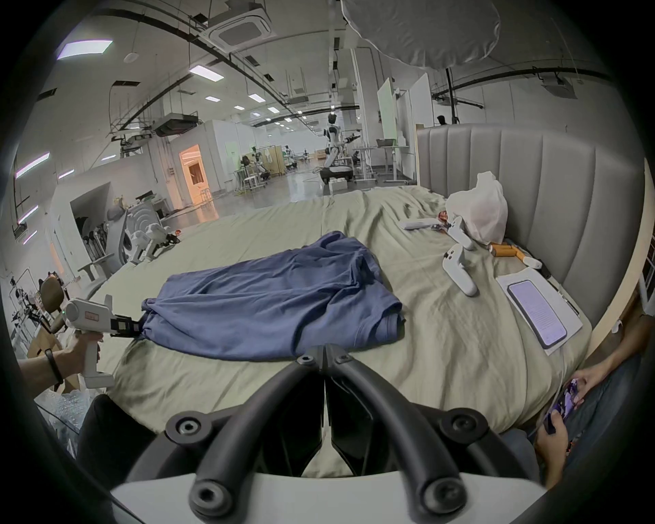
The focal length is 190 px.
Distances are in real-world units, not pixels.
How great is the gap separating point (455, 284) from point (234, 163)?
7778mm

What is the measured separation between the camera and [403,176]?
367.4 centimetres

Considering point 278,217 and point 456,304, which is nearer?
point 456,304

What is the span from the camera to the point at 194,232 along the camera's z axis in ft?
3.163

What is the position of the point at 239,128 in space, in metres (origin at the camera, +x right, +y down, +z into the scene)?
(-3.311, -5.045, 5.701)

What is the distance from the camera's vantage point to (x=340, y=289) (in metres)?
0.359

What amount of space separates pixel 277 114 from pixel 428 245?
25.949 feet

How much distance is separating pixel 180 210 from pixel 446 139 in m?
7.720

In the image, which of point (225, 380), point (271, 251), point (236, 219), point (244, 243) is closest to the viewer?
point (225, 380)

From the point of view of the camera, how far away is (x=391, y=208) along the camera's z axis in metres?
0.723

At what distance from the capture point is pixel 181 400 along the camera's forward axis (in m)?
0.196

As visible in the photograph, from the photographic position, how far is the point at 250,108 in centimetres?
539.9

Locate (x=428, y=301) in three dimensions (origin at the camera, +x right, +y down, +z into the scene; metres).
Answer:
(0.184, 0.071, 0.320)

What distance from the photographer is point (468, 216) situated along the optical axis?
0.431 meters

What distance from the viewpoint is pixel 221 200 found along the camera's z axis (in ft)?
16.721

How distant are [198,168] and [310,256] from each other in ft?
25.614

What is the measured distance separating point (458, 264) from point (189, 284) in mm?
702

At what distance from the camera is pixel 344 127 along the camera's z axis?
5818mm

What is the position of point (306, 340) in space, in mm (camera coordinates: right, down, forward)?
(-33, 120, 282)

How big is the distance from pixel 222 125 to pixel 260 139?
62.62 inches

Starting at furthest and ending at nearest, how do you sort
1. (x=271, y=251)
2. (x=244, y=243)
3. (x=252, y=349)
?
(x=244, y=243) > (x=271, y=251) > (x=252, y=349)

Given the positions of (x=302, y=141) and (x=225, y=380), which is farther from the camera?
(x=302, y=141)

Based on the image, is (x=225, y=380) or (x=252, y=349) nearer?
(x=225, y=380)
